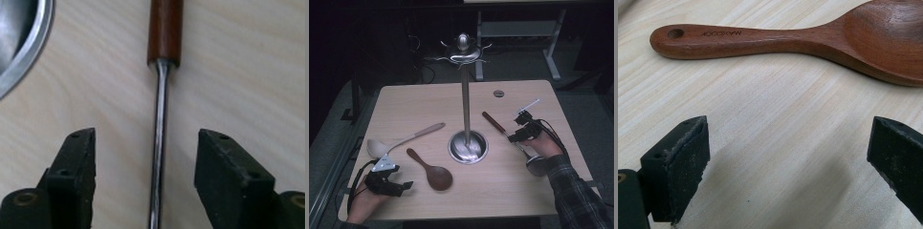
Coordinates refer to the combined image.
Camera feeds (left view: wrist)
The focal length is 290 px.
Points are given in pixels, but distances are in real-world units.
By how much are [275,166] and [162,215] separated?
0.208 feet

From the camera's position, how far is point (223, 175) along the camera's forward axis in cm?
8.2

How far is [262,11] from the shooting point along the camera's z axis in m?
0.176

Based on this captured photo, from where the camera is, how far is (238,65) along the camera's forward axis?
0.549 ft

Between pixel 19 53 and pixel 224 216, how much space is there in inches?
5.63

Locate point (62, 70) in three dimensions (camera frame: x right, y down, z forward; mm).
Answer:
(-53, -26, 163)

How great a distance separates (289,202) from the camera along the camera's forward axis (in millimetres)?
70

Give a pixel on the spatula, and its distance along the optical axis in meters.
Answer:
[156, 168], 0.144 meters

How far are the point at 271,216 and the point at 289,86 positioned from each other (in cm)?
11.1

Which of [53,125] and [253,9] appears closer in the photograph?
[53,125]

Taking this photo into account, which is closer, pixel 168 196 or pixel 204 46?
pixel 168 196

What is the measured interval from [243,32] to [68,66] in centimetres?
10.2

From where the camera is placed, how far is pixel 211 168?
0.296ft

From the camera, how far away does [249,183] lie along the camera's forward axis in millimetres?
70

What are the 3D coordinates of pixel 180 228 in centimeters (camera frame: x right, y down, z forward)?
(1.4, 5.8, 14.5)

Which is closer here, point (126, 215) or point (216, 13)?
point (126, 215)

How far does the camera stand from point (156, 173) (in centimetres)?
14.4

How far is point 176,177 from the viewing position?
0.495ft
